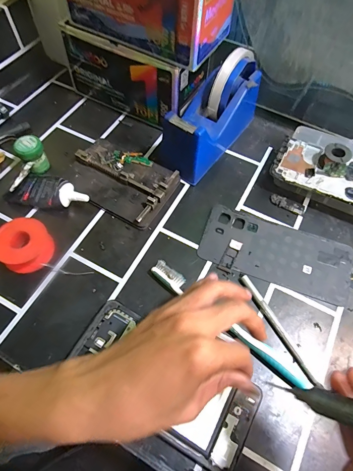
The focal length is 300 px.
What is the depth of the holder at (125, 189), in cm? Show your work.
Endpoints: (74, 154), (171, 196)
True size ~ 13.1 cm
Size in the image = sqrt((171 - 74)**2 + (196 - 154)**2) = 106 px
Depth = focal length * true size / size in the image = 300 * 13.1 / 106 = 37.1 cm
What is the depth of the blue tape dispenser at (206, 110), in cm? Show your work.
Endpoints: (255, 58), (161, 164)
True size ~ 17.7 cm
Size in the image = sqrt((255 - 161)**2 + (164 - 58)**2) = 142 px
Depth = focal length * true size / size in the image = 300 * 17.7 / 142 = 37.4 cm
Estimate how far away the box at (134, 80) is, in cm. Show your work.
Endpoints: (62, 39), (205, 78)
True size ~ 20.4 cm
Size in the image = sqrt((205 - 62)**2 + (78 - 39)**2) = 148 px
Depth = focal length * true size / size in the image = 300 * 20.4 / 148 = 41.4 cm
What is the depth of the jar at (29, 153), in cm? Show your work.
Endpoints: (18, 137), (48, 169)
True size ~ 5.4 cm
Size in the image = sqrt((48 - 18)**2 + (169 - 137)**2) = 44 px
Depth = focal length * true size / size in the image = 300 * 5.4 / 44 = 36.8 cm
